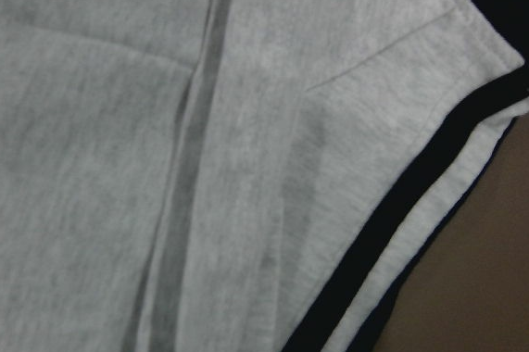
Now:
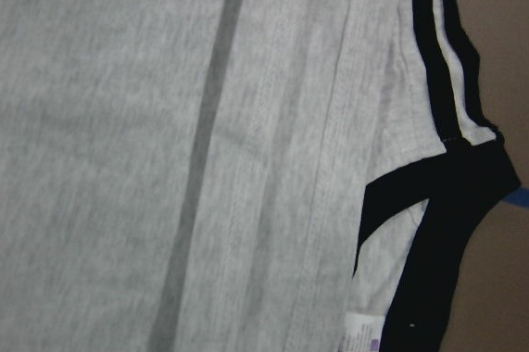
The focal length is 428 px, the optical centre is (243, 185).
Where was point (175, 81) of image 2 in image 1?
out of view
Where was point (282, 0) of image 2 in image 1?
out of view
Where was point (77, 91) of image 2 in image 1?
out of view
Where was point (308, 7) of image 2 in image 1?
out of view
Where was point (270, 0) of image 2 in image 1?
out of view
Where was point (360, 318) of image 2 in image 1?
out of view
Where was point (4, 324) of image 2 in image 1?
out of view
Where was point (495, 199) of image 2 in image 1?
out of view
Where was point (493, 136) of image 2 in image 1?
out of view
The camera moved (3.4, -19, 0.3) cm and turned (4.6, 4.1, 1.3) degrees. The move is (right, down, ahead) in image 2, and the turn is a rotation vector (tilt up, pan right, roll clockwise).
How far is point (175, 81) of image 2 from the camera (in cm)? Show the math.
Same point in image 1: out of view, so can't triangulate
Depth by eye ≈ 17.3 cm
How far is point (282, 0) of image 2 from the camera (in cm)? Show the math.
Same point in image 1: out of view, so can't triangulate
Depth by eye ≈ 18.8 cm
